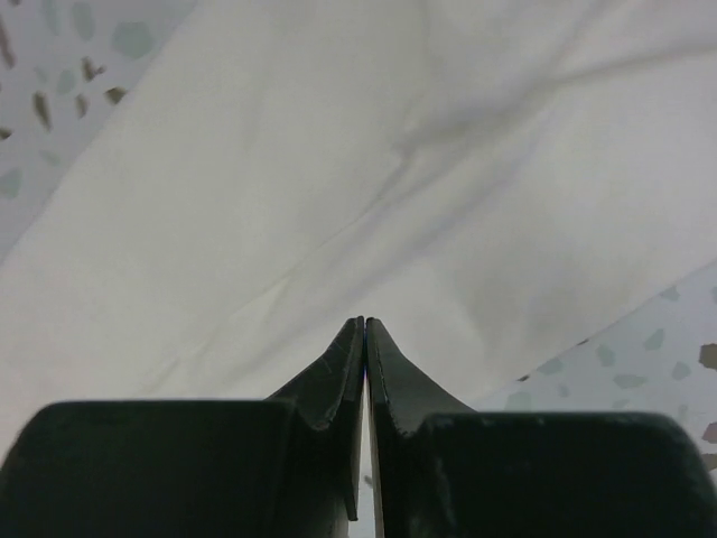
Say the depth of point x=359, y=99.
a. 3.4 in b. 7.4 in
b
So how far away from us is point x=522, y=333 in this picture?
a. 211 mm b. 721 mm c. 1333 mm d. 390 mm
a
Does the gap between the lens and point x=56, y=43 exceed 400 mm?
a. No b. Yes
a
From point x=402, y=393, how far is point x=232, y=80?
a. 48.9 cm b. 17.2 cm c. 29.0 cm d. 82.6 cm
b
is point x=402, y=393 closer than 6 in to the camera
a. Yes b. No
a
